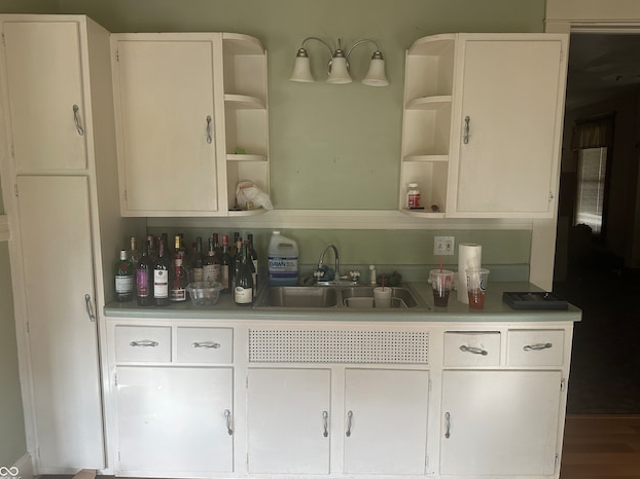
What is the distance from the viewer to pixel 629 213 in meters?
5.86

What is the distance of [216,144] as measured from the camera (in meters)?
2.14

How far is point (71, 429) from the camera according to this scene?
6.85 ft

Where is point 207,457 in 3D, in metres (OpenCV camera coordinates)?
(-0.52, 1.01, 2.07)

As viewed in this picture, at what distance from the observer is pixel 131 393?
204cm

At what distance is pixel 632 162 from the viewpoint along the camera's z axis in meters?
5.80

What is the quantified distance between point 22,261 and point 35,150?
0.50m

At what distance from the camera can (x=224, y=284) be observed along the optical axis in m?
2.26

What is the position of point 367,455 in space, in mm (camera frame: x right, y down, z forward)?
(220, 995, 2049)

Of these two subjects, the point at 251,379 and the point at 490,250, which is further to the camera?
the point at 490,250

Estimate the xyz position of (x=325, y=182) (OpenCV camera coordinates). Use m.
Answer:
(0.03, -0.32, 2.49)

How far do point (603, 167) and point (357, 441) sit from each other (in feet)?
19.6

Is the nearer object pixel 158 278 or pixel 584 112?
pixel 158 278

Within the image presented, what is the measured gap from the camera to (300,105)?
2.43 meters

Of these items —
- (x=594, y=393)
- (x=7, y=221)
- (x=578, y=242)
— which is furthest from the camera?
(x=578, y=242)

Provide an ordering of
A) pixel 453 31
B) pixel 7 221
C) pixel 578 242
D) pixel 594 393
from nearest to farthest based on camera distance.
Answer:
1. pixel 7 221
2. pixel 453 31
3. pixel 594 393
4. pixel 578 242

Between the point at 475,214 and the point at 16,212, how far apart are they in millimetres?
2102

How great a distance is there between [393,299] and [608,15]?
1.85 metres

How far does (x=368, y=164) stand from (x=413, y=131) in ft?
0.98

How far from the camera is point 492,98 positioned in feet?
6.89

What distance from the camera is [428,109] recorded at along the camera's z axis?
238 centimetres

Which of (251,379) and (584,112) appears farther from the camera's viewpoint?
(584,112)

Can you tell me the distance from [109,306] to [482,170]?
6.07ft
